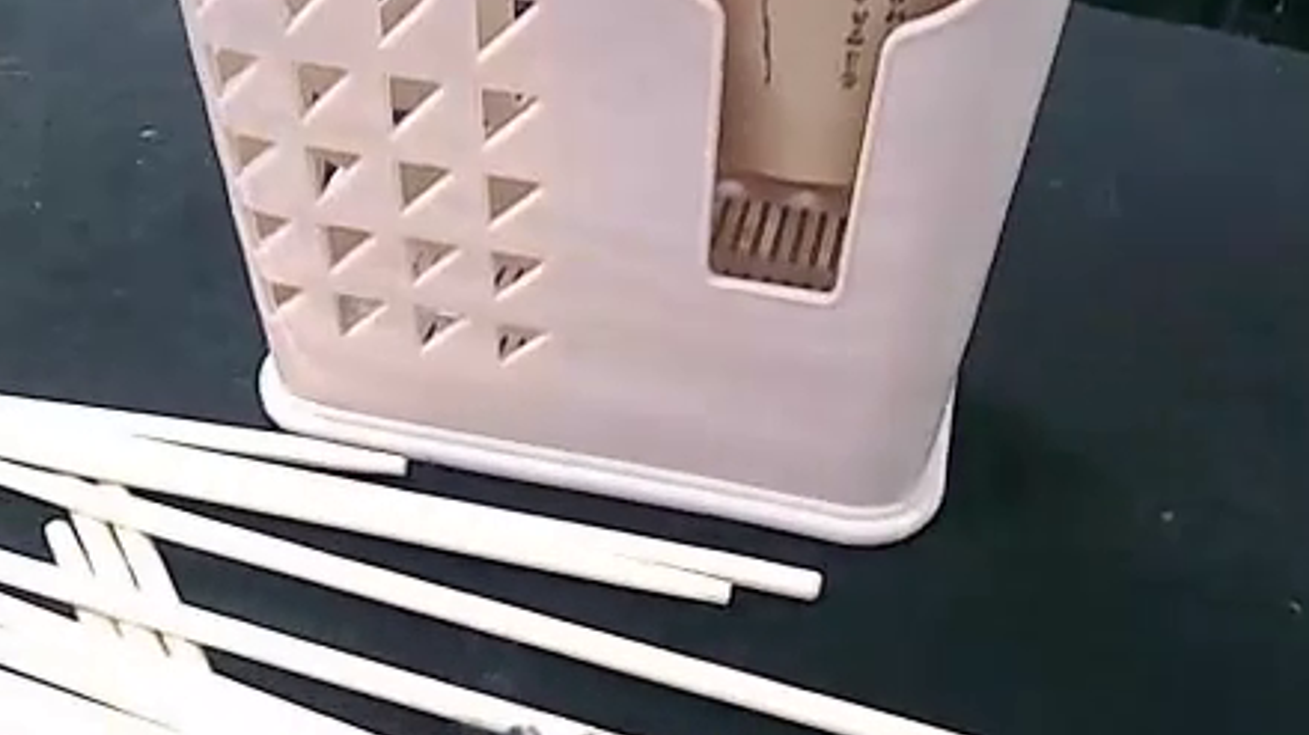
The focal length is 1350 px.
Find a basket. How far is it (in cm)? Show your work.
Pixel: (605, 129)
Edges: (227, 188), (1012, 188)
Size in the image = 1012 - 227 = 785 px
Real size ≈ 13.8 cm
Depth = focal length * real size / size in the image = 1350 * 13.8 / 785 = 23.7 cm
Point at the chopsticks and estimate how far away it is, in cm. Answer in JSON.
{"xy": [319, 563], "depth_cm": 24.3}
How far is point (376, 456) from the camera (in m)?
0.263
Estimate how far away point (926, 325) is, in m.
0.234
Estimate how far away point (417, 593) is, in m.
0.239
